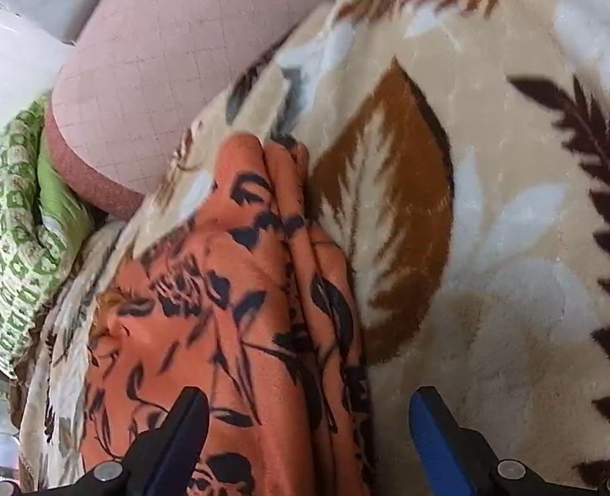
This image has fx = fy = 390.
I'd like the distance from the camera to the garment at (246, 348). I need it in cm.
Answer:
14 centimeters.
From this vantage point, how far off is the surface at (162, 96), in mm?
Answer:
420 millimeters.
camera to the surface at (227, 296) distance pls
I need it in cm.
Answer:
15 centimeters.
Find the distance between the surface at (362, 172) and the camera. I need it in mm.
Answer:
204 millimeters.
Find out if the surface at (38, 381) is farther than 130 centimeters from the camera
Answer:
No.
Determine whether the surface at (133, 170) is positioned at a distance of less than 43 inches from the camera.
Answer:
Yes.
